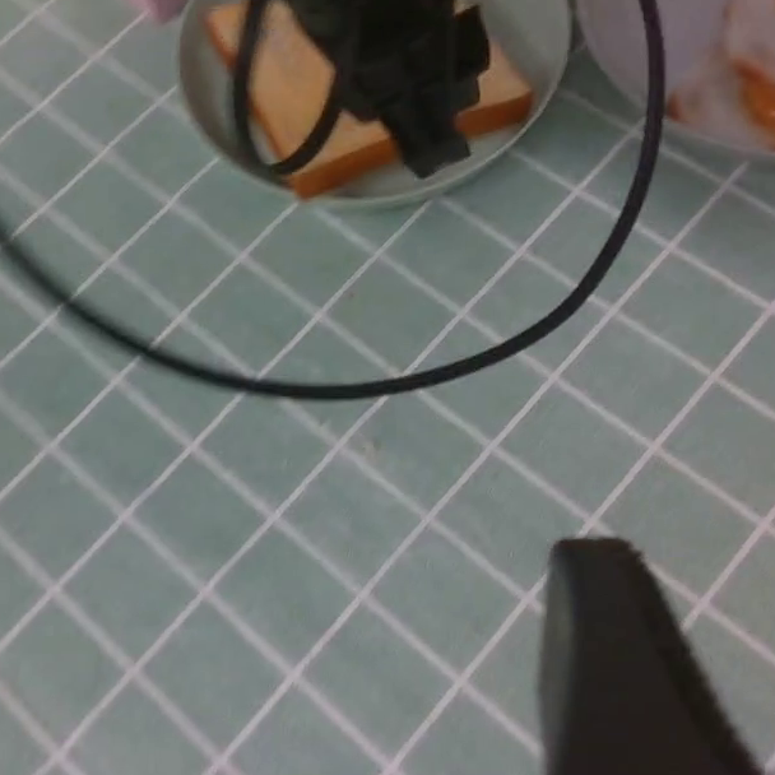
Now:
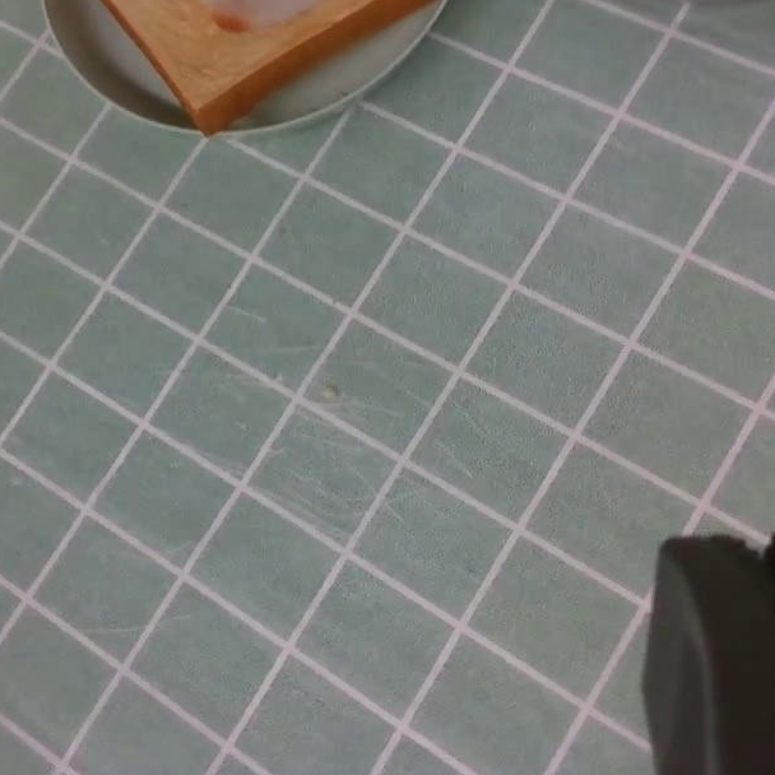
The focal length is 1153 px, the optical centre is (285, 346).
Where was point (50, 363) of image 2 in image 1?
[116, 378]
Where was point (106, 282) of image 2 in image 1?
[181, 314]
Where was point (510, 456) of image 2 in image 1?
[529, 530]
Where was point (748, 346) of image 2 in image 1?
[762, 467]
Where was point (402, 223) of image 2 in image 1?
[460, 307]
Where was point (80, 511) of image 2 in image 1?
[119, 517]
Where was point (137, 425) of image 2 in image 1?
[186, 446]
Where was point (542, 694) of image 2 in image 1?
[525, 754]
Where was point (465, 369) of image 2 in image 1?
[498, 445]
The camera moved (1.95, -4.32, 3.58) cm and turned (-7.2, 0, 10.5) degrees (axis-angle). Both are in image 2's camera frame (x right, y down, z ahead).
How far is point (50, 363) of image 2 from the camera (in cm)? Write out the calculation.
Match in image 1: (116, 378)
Lens distortion: small
With the camera's turn undone = (116, 378) rotated by (7.2, 0, -10.5) degrees = (111, 264)
Disparity in y = 264 - 363 = -99 px
Pixels from centre = 264 - 346 = -82 px
Depth = (focal length · move down - pixels from centre · move ahead) / disparity = (1153 · (-4.32) - (-82) · 3.58) / (-99) = (-4980.96 - (-293.56)) / (-99) = -4687.4 / (-99) = 47.3 cm
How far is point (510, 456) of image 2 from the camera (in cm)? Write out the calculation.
Match in image 1: (529, 530)
Lens distortion: small
With the camera's turn undone = (529, 530) rotated by (7.2, 0, -10.5) degrees = (543, 338)
Disparity in y = 338 - 456 = -118 px
Pixels from centre = 338 - 346 = -8 px
Depth = (focal length · move down - pixels from centre · move ahead) / disparity = (1153 · (-4.32) - (-8) · 3.58) / (-118) = (-4980.96 - (-28.64)) / (-118) = -4952.32 / (-118) = 42.0 cm
